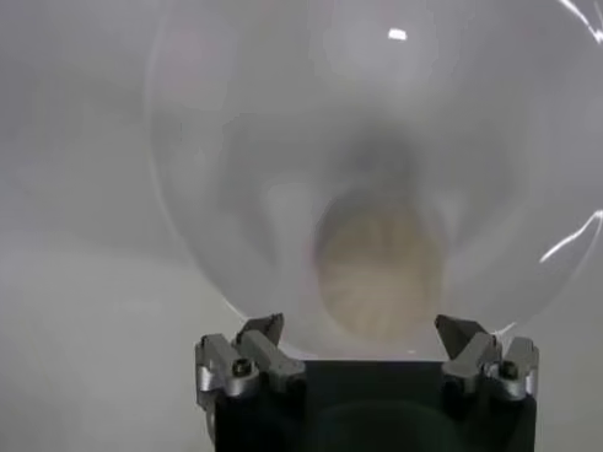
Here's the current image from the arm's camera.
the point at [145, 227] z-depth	10.8 inches.
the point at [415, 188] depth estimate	10.9 inches.
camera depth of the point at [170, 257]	10.8 inches.
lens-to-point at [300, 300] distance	10.8 inches.
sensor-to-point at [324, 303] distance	10.9 inches.
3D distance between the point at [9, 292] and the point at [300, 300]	7.2 inches.
